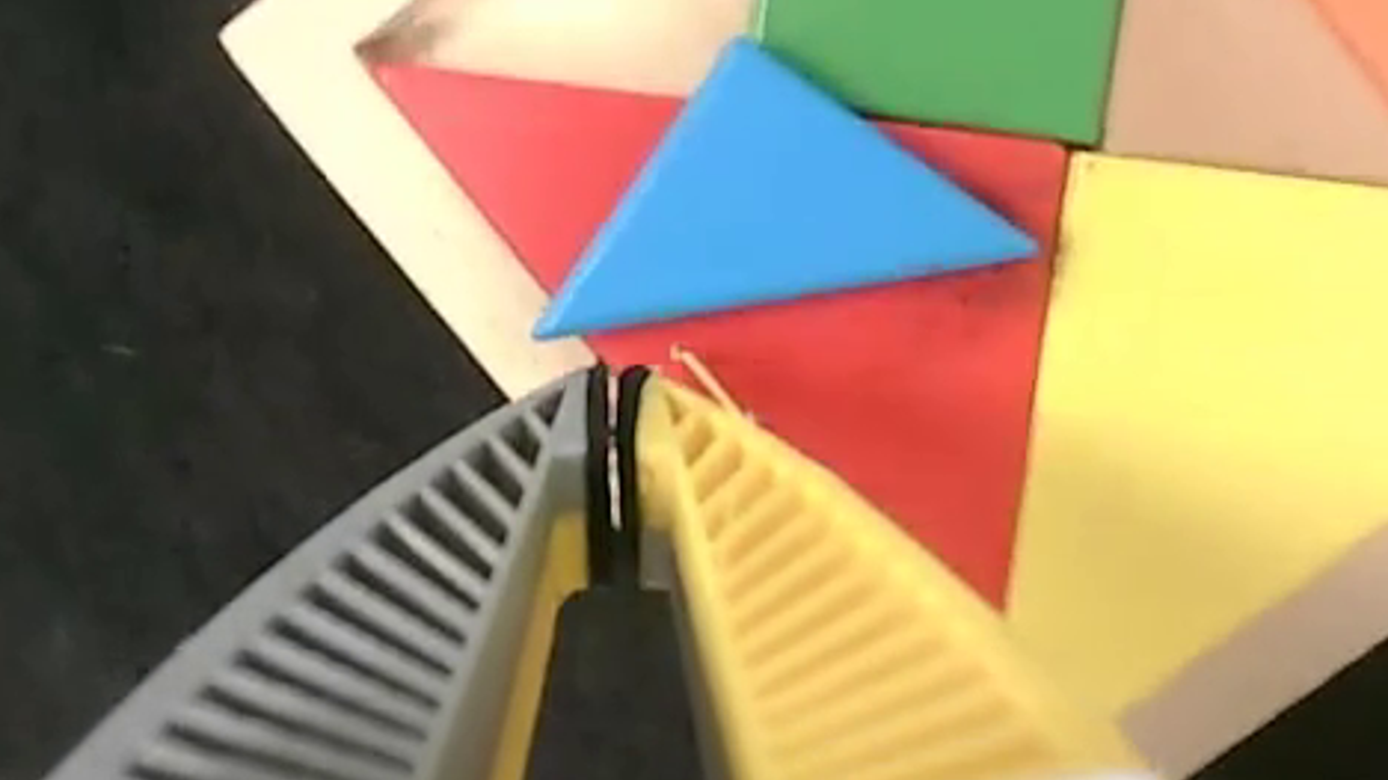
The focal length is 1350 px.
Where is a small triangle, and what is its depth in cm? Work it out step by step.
Pixel: (781, 203)
Edges: (742, 39), (786, 299)
Span in the image = sqrt((786 - 742)^2 + (299 - 39)^2) = 264 px
Real span: about 2.5 cm
Depth = focal length * real span / span in the image = 1350 * 2.5 / 264 = 12.8 cm
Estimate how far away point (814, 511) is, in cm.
10.7
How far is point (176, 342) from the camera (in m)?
0.143
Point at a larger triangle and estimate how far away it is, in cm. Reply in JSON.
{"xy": [900, 404], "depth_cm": 13.5}
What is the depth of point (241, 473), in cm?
14.4
